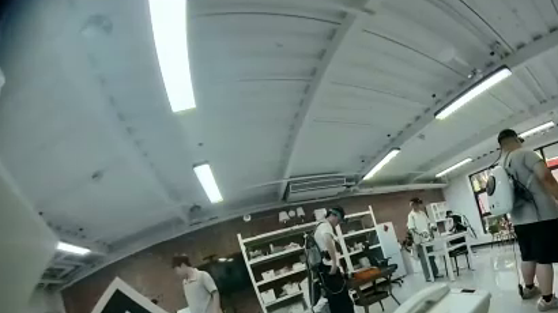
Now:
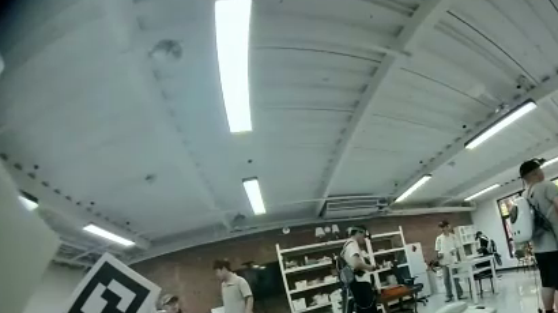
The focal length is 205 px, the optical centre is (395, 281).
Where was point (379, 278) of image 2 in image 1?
[350, 261]
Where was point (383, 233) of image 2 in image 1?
[352, 213]
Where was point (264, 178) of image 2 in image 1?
[217, 162]
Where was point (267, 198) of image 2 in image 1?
[222, 183]
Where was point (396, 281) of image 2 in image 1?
[369, 263]
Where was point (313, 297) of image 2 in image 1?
[283, 287]
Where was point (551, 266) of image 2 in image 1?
[533, 238]
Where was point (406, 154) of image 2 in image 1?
[372, 127]
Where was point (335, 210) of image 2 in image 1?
[299, 192]
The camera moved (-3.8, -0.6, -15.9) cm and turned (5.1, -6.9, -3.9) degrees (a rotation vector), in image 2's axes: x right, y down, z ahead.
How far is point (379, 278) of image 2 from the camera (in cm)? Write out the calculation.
Same point in image 1: (350, 261)
Lens distortion: small
Corrected for the turn = (350, 261) rotated by (-5.1, 6.9, 3.9) degrees = (376, 277)
Parallax in x = 376 - 379 = -3 px, too small to triangulate
Depth by eye ≈ 453.9 cm
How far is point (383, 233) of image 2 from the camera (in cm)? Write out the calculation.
Same point in image 1: (352, 213)
Lens distortion: small
Corrected for the turn = (352, 213) rotated by (-5.1, 6.9, 3.9) degrees = (382, 232)
Parallax in x = 382 - 383 = -1 px, too small to triangulate
Depth by eye ≈ 462.5 cm
